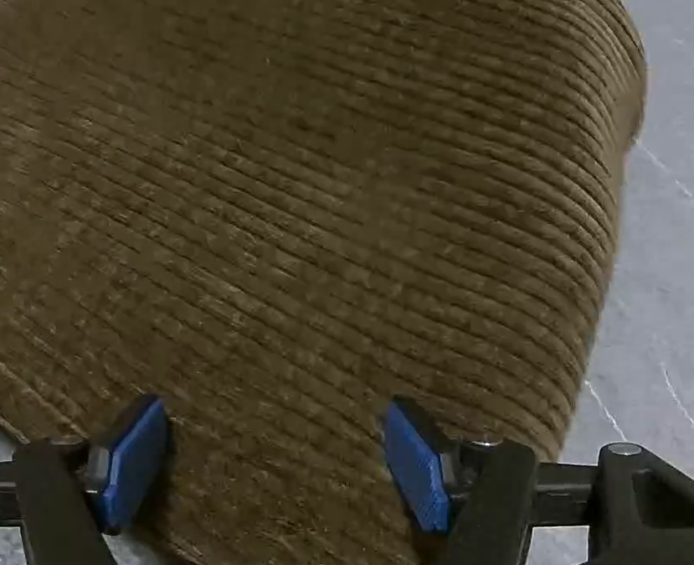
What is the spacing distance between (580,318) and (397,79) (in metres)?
0.083

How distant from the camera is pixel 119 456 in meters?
0.099

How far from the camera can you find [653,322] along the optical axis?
0.848 ft

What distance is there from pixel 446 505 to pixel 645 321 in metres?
0.202

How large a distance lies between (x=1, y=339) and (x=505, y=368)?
145 millimetres

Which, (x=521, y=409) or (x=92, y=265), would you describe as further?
(x=92, y=265)

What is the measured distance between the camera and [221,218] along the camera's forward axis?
6.75 inches

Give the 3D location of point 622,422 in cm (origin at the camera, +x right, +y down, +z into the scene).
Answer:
(11.2, 5.6, 23.1)

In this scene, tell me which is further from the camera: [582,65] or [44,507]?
[582,65]

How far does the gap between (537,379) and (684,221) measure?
0.674 feet

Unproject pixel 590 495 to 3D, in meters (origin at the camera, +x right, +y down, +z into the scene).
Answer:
(0.039, 0.033, 0.090)

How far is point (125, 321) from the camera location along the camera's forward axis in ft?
0.544

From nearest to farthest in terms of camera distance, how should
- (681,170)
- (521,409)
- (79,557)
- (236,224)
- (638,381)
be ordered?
1. (79,557)
2. (521,409)
3. (236,224)
4. (638,381)
5. (681,170)

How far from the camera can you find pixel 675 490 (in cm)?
8.1

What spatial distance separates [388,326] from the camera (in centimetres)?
15.3

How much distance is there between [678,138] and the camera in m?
0.331

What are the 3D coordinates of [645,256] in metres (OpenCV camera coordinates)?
(0.145, -0.012, 0.279)

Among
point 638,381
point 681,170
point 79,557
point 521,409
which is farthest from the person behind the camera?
point 681,170

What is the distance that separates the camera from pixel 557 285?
150mm

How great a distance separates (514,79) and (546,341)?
72 mm

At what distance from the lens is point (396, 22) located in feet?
0.581

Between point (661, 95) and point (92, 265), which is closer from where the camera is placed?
point (92, 265)

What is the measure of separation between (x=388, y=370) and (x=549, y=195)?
0.060 meters
